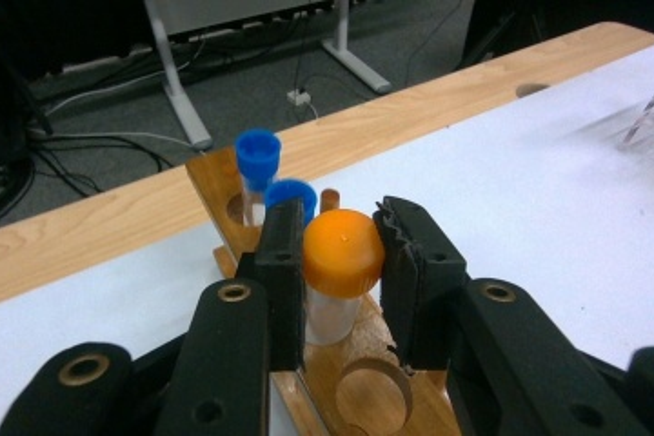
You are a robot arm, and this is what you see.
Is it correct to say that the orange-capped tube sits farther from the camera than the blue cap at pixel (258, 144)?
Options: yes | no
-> no
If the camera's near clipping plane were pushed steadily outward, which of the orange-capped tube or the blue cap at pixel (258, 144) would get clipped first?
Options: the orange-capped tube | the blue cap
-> the orange-capped tube
